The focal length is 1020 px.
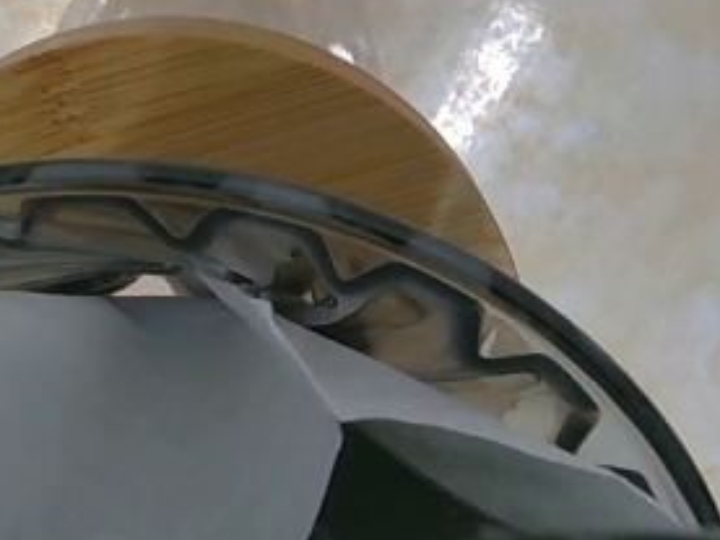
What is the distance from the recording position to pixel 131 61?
0.141 metres

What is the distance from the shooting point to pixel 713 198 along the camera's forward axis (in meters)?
0.301

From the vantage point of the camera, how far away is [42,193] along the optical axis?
0.347 ft

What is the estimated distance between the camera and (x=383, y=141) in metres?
0.148

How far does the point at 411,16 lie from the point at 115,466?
0.679 feet

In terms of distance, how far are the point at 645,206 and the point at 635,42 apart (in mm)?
48

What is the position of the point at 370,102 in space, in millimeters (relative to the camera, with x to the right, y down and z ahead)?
(1, -24, 146)

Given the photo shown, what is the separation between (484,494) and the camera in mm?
82

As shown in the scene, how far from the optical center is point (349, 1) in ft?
0.875

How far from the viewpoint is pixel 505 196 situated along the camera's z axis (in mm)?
295

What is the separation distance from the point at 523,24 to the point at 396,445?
8.00 inches

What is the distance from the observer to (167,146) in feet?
0.464

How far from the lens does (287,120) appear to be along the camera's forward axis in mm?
145

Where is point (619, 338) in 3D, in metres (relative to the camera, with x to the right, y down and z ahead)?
(0.075, 0.019, 0.319)

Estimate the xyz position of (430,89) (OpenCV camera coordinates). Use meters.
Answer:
(0.018, -0.049, 0.279)

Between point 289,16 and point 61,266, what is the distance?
16.4 cm
